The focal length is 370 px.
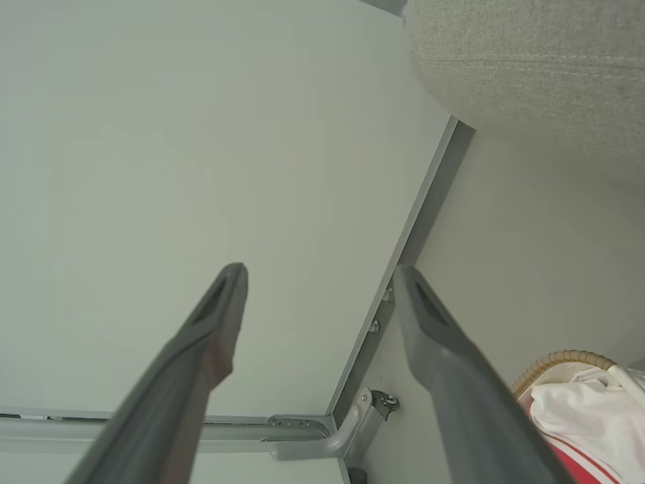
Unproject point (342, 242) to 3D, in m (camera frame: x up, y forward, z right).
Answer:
(-0.002, 0.744, 0.039)

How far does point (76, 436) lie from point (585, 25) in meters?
0.972

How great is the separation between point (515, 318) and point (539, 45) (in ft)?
1.495

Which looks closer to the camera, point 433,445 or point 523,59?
point 523,59

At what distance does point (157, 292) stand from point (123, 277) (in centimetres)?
7.0

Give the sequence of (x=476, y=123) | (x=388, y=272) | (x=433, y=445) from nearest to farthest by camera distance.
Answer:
(x=476, y=123), (x=433, y=445), (x=388, y=272)

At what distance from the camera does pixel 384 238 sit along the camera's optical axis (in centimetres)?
75.9

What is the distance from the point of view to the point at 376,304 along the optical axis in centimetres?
83.1

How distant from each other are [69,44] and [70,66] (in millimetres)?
30

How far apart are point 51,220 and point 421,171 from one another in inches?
26.08

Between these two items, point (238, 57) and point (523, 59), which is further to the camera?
point (238, 57)

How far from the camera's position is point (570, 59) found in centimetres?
18.5

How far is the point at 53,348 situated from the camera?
0.701 m

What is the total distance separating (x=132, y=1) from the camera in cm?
49.9

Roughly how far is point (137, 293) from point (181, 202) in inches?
8.29

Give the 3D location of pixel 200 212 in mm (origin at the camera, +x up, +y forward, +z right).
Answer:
(53, 660, -220)

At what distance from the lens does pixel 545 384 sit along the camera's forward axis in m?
0.355

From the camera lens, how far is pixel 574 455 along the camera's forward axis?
1.087 feet

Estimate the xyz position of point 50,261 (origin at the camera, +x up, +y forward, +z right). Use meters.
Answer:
(-0.035, 0.628, -0.484)

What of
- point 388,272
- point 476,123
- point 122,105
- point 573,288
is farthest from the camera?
point 388,272

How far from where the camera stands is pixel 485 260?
25.14 inches

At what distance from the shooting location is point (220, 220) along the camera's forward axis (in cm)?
67.4
